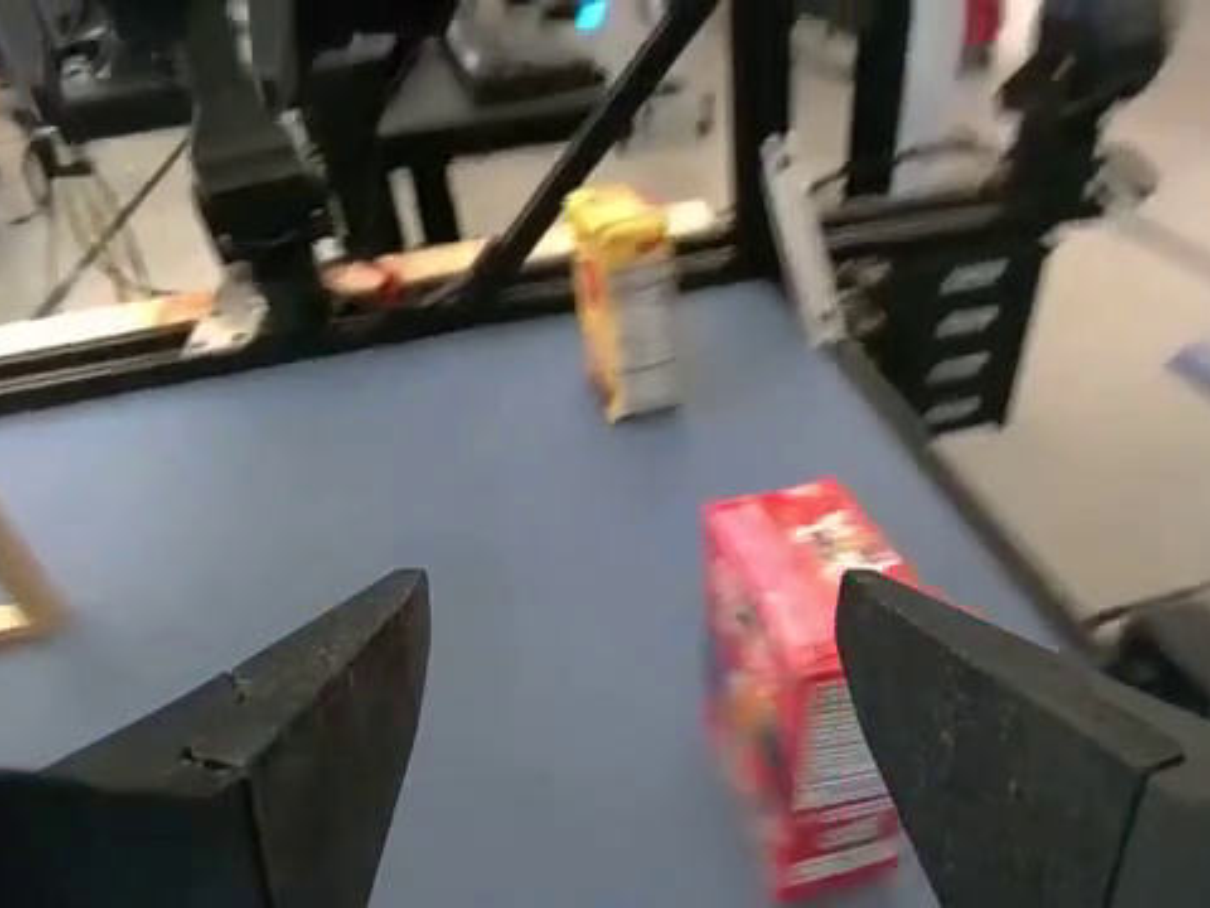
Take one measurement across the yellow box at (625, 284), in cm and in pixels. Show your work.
Actual size ≈ 13.1 cm
Endpoints: (614, 187), (640, 412)
Size in the image = √((640 − 614)² + (412 − 187)²) = 226 px
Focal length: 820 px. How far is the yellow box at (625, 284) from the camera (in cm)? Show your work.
Distance from the camera = focal length × actual size ÷ size in the image = 820 × 13.1 ÷ 226 = 47.5 cm
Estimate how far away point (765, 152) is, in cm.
57.1
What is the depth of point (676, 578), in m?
0.396
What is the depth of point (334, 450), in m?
0.515
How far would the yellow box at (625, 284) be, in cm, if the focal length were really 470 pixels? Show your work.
Distance from the camera = focal length × actual size ÷ size in the image = 470 × 13.1 ÷ 226 = 27.2 cm
